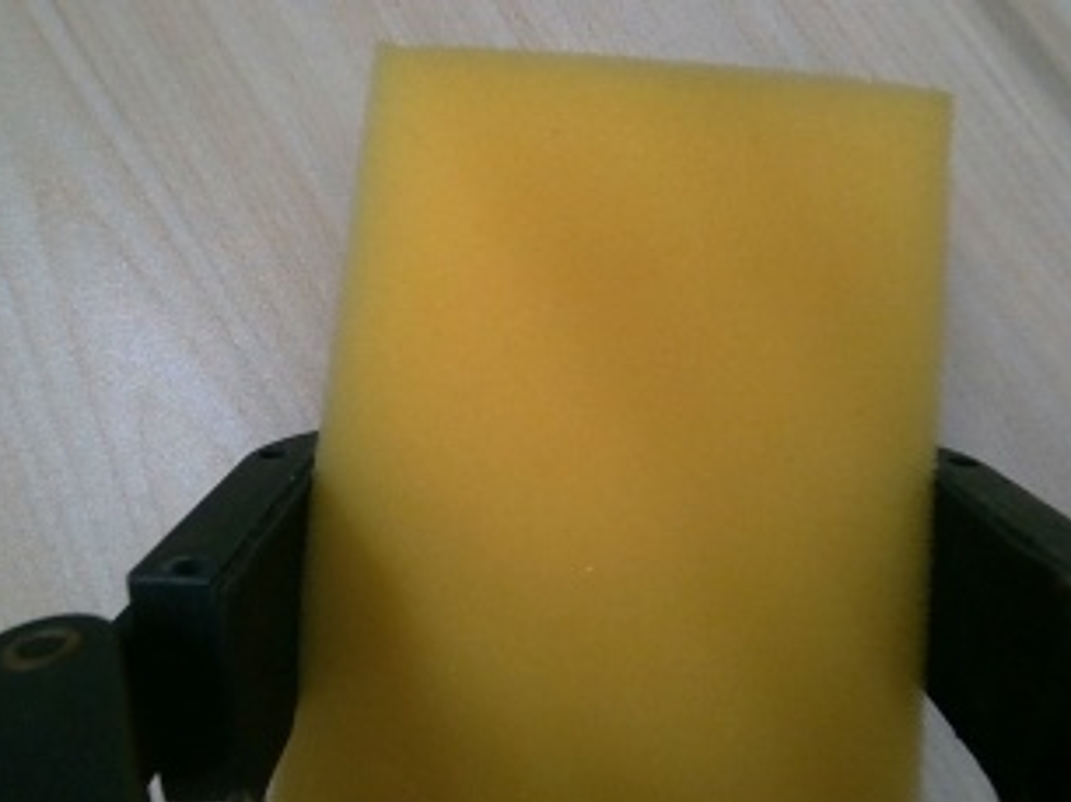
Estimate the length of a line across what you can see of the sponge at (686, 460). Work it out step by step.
Actual size ≈ 6.8 cm
Edge pixels: (319, 441), (927, 473)
Size in pixels = √((927 − 319)² + (473 − 441)²) = 609 px
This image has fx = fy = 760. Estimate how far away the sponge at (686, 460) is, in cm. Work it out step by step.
Depth = focal length × actual size / size in pixels = 760 × 6.8 / 609 = 8.5 cm
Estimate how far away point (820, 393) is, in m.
0.082
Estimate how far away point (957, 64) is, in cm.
12.3
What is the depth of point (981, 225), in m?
0.119
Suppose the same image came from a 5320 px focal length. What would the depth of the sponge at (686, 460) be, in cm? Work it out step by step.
Depth = focal length × actual size / size in pixels = 5320 × 6.8 / 609 = 59.4 cm
